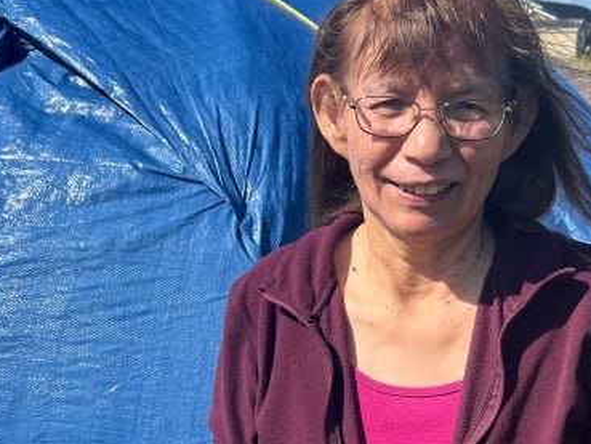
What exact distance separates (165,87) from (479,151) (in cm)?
110

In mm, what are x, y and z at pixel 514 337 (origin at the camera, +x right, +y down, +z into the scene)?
(283, 149, 1289)

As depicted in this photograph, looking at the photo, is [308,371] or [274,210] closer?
[308,371]

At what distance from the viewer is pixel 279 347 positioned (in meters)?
1.39

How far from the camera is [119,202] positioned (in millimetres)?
2120

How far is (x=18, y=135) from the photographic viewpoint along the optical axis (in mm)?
2226

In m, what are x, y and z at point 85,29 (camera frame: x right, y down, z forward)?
(-0.48, -0.44, 2.35)

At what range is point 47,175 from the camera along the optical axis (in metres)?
2.16

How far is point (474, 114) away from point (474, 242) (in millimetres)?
213

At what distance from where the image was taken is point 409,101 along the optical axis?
50.8 inches

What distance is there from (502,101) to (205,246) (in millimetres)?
905

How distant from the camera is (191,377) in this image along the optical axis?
199 cm

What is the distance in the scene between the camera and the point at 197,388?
1.99 m

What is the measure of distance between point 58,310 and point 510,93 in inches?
44.3

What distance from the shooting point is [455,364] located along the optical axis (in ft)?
4.42

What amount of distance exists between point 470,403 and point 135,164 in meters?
1.09

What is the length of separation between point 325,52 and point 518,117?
0.28 meters

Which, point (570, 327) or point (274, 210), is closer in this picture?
point (570, 327)

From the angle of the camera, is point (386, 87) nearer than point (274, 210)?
Yes

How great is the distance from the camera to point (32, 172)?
7.13ft

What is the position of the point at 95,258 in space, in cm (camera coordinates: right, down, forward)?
(-41, 8, 209)
